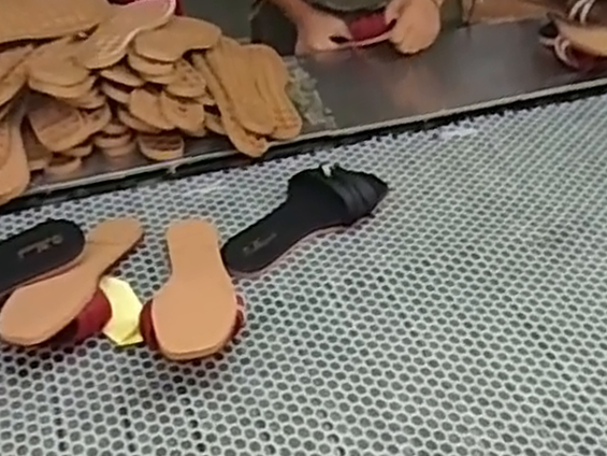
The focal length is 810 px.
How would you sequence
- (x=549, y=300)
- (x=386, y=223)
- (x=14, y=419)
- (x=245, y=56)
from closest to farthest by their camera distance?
(x=14, y=419) → (x=549, y=300) → (x=386, y=223) → (x=245, y=56)

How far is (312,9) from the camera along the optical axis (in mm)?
1327

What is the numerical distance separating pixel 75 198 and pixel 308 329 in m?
0.38

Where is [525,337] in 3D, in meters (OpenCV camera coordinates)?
(0.251, 0.123, 0.921)

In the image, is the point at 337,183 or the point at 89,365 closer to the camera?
the point at 89,365

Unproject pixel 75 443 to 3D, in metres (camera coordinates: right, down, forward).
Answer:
(-0.226, 0.214, 0.794)

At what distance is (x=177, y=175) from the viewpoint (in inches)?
44.09

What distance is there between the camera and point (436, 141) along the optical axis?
1.20 meters

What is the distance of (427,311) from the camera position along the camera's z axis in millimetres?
946

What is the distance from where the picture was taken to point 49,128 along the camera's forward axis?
104.5cm

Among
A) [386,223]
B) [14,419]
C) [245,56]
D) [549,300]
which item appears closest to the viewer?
[14,419]

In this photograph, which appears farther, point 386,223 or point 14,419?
point 386,223

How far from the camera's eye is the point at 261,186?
110.8cm

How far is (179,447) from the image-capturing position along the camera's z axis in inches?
31.27

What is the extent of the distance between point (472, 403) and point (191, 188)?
47.5 cm

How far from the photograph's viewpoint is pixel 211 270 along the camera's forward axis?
924 mm

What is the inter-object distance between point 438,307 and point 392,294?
0.182 feet

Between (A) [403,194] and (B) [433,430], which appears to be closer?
(B) [433,430]

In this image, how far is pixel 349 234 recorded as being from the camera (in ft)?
3.40

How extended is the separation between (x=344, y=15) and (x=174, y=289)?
652 millimetres

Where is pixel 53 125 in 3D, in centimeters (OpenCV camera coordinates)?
(-32.8, -13.4, 104.8)

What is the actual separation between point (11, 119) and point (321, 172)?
1.341ft

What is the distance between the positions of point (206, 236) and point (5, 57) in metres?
0.37
